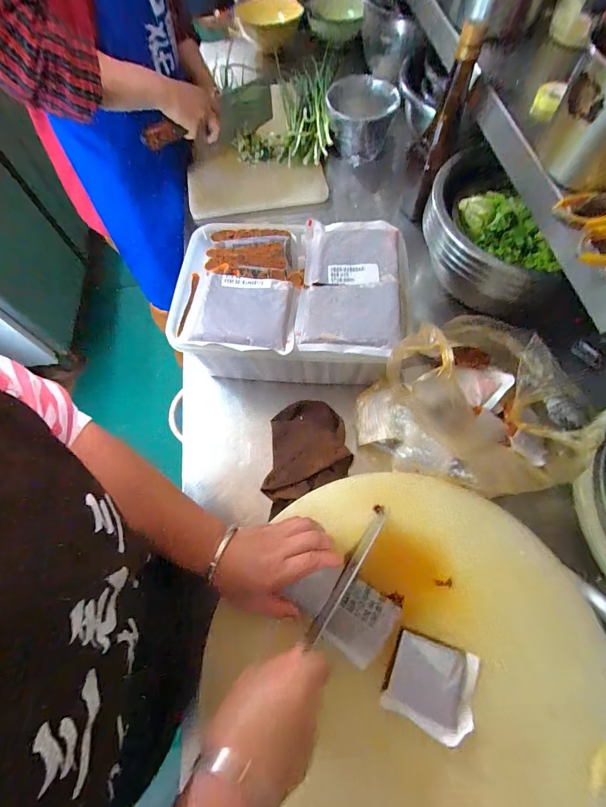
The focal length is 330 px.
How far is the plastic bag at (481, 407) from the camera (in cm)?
44.9
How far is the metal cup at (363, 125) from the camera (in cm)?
75.6
